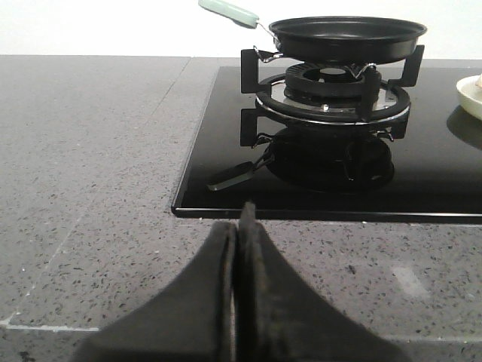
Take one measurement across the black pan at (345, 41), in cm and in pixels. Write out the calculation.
Actual size: about 13.9 cm
Edge pixels: (275, 40), (416, 40)
Apparent size = 416 - 275 = 141 px
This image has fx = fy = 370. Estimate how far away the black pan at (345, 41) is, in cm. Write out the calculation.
Distance = focal length * actual size / apparent size = 370 * 13.9 / 141 = 36.5 cm
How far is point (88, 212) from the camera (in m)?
0.251
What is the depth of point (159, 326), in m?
0.061
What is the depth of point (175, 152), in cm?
33.3
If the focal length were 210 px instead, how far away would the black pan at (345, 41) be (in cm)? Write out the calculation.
Distance = focal length * actual size / apparent size = 210 * 13.9 / 141 = 20.7 cm
